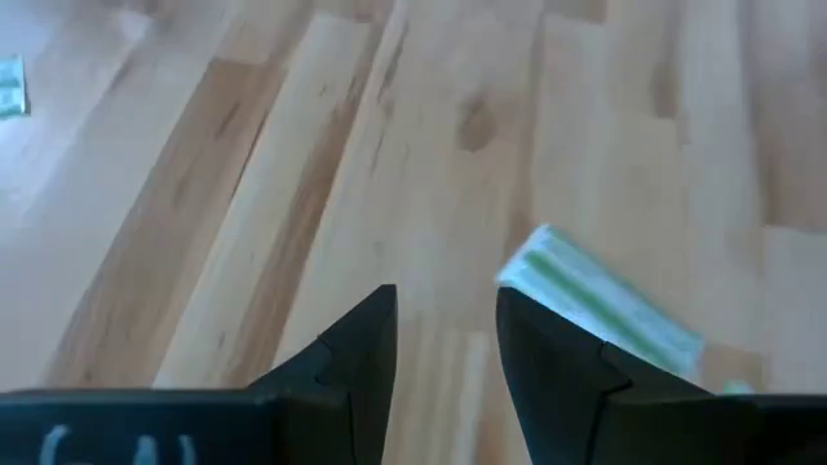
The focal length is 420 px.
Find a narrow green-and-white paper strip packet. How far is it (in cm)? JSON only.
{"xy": [552, 271], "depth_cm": 19.7}
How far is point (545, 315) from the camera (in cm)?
8.8
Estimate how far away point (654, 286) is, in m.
0.198
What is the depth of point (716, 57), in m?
0.258
